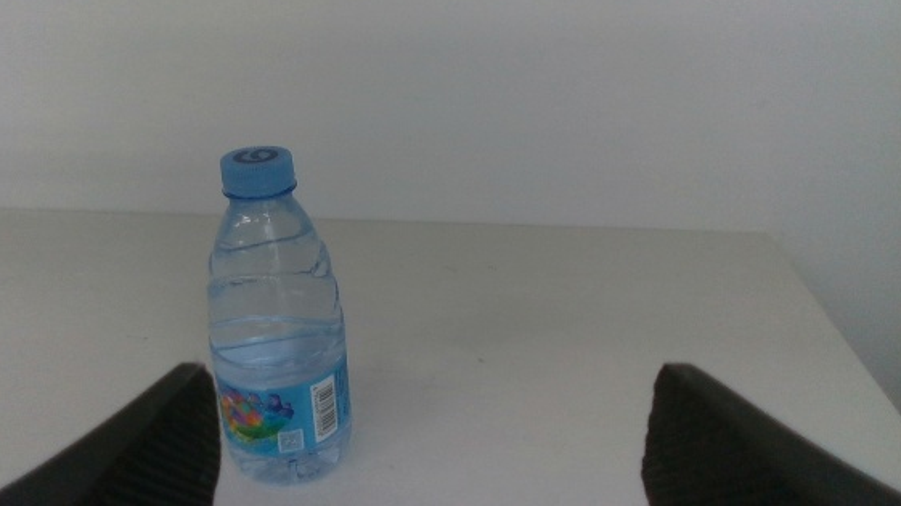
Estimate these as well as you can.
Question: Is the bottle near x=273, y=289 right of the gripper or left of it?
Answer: Left.

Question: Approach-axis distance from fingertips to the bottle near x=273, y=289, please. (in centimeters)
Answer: About 18.9cm.

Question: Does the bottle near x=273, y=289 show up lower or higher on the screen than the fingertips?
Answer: Higher.

